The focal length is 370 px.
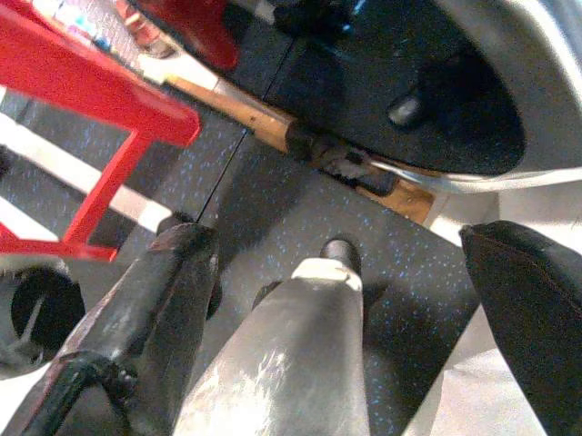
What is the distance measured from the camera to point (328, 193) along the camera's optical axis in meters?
0.616

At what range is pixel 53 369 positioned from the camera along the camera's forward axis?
0.177ft

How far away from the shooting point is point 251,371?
134mm

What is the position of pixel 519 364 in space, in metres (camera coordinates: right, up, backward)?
(0.050, -0.033, -0.080)

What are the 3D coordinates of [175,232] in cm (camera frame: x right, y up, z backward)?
(-2.6, -0.4, -8.2)

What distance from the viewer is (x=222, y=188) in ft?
2.103

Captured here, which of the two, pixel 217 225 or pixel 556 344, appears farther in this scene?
pixel 217 225

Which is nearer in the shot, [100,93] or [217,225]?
[100,93]

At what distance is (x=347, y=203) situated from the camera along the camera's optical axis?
2.005 ft

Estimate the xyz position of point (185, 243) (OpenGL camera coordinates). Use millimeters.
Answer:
(-22, -6, -76)

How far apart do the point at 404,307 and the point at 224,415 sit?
524 mm

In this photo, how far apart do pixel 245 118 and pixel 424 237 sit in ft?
1.266

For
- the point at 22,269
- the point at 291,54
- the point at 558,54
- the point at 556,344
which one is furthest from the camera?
the point at 291,54

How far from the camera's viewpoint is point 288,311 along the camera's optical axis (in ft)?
0.599

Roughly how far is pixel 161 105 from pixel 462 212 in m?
0.539

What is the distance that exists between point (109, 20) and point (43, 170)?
14.86 inches

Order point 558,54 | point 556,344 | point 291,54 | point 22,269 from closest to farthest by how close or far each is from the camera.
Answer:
point 556,344 → point 558,54 → point 22,269 → point 291,54

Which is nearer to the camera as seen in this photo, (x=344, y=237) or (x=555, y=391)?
(x=555, y=391)

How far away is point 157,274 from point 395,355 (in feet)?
1.969

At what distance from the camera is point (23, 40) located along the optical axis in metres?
0.335

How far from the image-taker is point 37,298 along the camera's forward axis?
30.6cm

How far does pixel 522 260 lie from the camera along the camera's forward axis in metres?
0.074

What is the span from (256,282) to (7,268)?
1.216 feet
